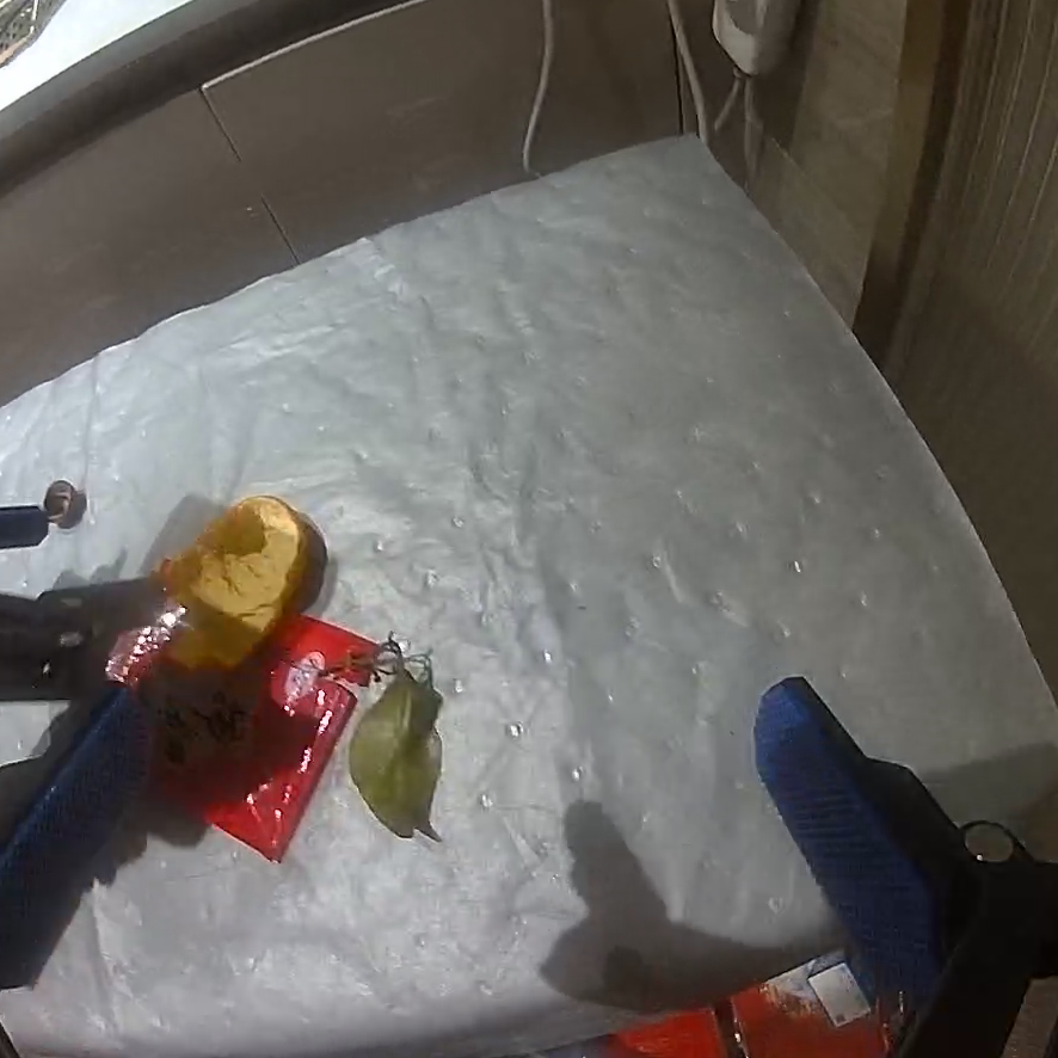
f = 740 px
Question: Swinging the camera to the left, is the wrapper lost from view later or earlier than the middle of the current shot?
Answer: Later.

Question: Poking the wrapper so it moves away from the image's vertical centre line: right or left side?
Answer: Right.

